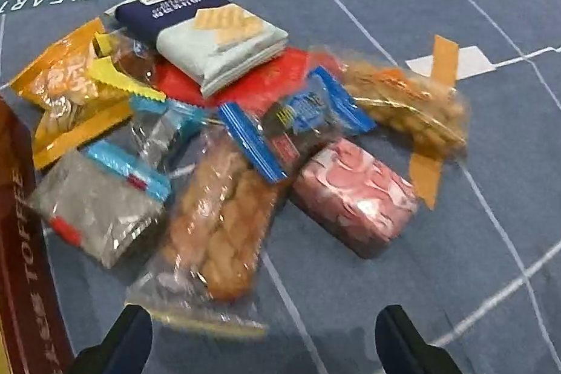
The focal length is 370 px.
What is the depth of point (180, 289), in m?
0.15
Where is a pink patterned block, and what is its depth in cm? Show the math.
Pixel: (345, 188)
Endpoints: (310, 160), (400, 231)
Span in pixels = sqrt((400 - 310)^2 + (231 - 160)^2) = 115 px
True span: about 5.0 cm
Distance = focal length * true span / span in pixels = 370 * 5.0 / 115 = 16.1 cm
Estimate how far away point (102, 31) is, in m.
0.19
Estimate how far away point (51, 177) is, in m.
0.15
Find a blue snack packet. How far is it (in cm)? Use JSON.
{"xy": [311, 117], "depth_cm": 16.1}
